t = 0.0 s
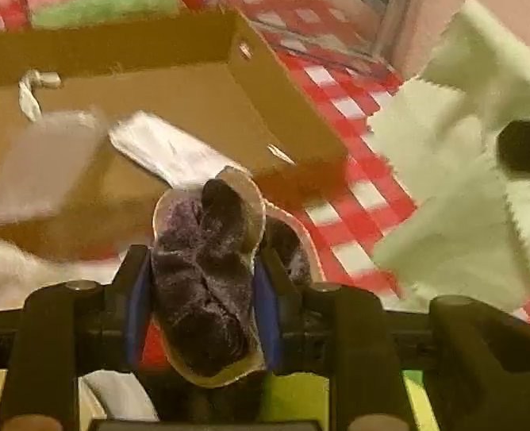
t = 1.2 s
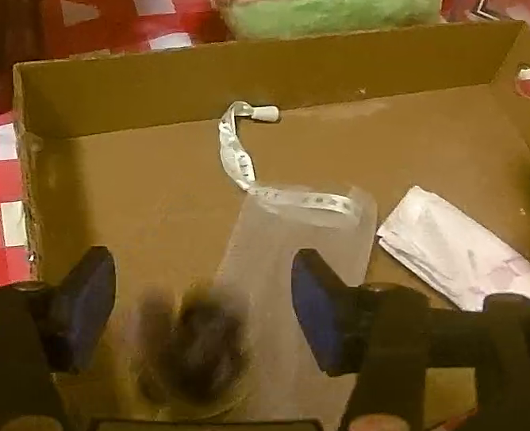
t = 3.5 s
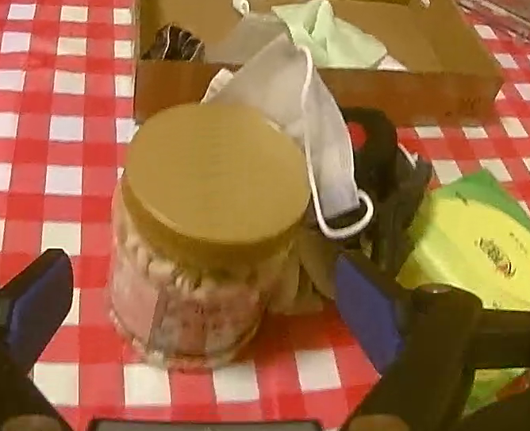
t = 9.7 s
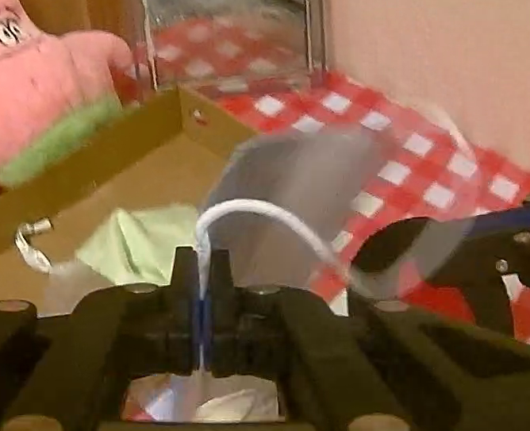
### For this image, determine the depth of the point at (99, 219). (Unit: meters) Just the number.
0.546

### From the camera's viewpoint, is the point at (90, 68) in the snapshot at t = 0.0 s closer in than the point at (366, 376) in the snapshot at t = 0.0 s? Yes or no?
no

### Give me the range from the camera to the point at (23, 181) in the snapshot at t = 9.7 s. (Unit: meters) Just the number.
0.497

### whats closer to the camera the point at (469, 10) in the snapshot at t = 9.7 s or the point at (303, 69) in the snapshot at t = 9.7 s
point at (469, 10) in the snapshot at t = 9.7 s

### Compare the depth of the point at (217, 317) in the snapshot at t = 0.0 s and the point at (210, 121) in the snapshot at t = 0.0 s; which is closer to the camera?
point at (217, 317) in the snapshot at t = 0.0 s

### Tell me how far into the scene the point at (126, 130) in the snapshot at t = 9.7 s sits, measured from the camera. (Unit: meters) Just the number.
0.564

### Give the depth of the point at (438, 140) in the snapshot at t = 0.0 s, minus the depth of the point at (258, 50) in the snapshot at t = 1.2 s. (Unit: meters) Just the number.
-0.070

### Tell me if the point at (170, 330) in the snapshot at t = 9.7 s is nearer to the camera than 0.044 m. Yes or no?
no

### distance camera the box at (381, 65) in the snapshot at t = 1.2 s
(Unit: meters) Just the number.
0.361

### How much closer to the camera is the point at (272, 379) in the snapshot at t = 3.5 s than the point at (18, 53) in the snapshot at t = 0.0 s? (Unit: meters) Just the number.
0.120

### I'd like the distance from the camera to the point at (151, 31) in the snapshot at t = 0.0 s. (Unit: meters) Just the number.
0.538

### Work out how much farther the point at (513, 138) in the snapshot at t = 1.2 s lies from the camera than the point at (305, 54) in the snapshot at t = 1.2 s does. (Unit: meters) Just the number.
0.066

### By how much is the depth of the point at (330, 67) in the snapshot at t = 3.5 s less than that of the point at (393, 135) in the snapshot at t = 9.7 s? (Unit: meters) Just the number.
0.125

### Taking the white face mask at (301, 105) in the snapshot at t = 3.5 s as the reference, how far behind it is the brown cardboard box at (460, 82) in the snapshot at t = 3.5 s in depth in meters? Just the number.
0.211

